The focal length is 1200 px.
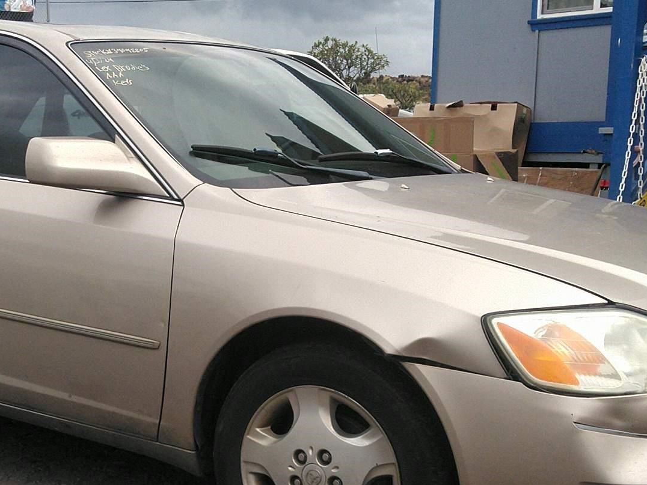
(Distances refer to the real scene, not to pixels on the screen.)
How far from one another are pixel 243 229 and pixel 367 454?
765 millimetres

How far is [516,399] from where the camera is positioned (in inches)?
122

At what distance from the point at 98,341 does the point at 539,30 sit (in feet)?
29.5

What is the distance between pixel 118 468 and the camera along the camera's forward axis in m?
4.51

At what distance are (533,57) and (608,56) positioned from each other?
0.89 m

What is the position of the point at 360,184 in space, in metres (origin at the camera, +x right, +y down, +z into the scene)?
(0.12, -0.19, 4.01)

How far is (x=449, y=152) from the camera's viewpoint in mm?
11080

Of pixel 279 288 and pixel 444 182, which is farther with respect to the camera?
pixel 444 182

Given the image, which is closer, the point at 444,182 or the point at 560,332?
the point at 560,332

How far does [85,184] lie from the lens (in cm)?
370

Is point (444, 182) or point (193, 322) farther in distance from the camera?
point (444, 182)

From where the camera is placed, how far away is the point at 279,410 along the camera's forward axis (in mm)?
3474

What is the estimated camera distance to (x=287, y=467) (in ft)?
11.1

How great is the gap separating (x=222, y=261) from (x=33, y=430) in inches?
72.7

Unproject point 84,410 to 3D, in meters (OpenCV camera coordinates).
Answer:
(-0.78, 0.55, 3.85)

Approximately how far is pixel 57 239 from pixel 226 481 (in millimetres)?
973

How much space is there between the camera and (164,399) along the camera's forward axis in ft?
12.0

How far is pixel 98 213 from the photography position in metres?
3.79

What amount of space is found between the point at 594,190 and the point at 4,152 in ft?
23.4

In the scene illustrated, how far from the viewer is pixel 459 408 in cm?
316

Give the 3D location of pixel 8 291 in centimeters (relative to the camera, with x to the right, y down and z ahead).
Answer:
(-105, 16, 392)
